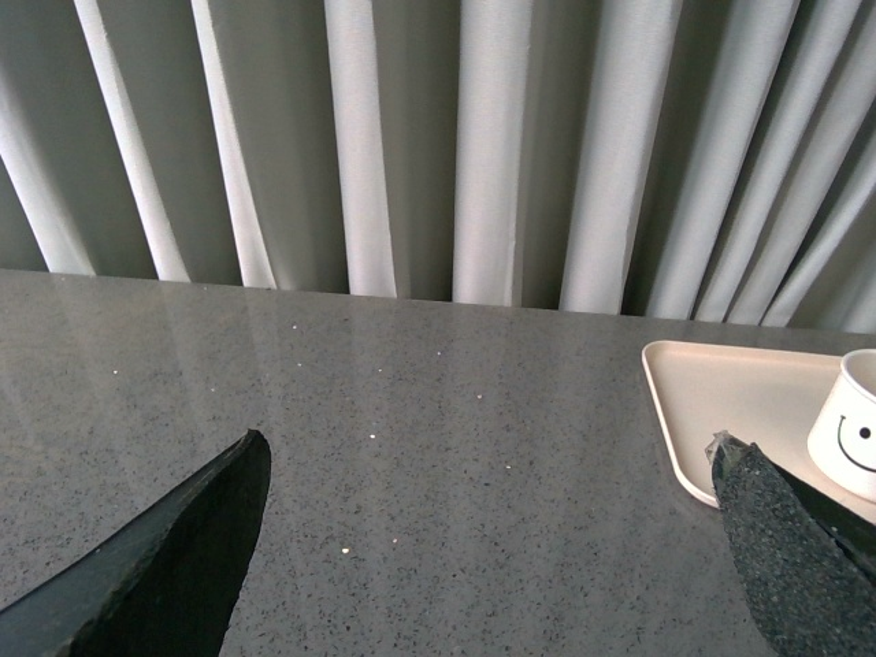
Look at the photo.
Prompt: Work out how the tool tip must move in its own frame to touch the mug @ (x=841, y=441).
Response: Right: 0.298 m; down: 0.204 m; forward: 0.237 m

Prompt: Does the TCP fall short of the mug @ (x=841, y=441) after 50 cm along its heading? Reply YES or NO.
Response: NO

